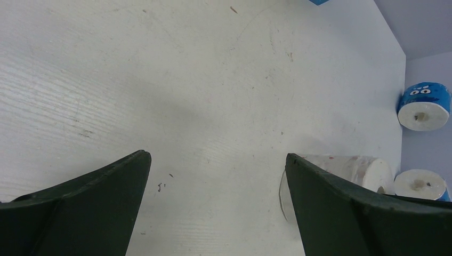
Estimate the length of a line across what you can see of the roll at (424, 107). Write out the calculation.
True span ≈ 14.3 cm
Endpoints: (424, 82), (424, 130)
Span in the image = 130 - 82 = 48 px
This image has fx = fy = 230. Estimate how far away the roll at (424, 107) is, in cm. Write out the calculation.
Depth = focal length · true span / span in the image = 230 · 14.3 / 48 = 68.5 cm
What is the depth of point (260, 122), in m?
0.323
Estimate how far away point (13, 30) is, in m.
0.166
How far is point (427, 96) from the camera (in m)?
0.637
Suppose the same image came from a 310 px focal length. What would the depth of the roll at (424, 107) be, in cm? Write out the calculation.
Depth = focal length · true span / span in the image = 310 · 14.3 / 48 = 92.4 cm
